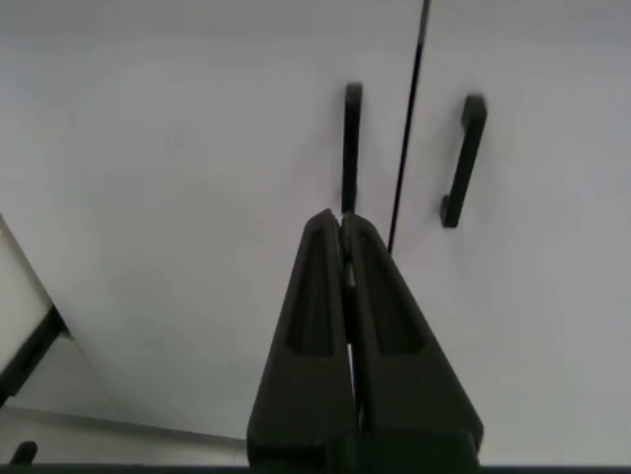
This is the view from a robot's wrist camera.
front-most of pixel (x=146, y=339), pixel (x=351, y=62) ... Pixel (x=351, y=62)
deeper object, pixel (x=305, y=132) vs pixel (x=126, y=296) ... Pixel (x=126, y=296)
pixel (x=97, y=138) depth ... 356 millimeters
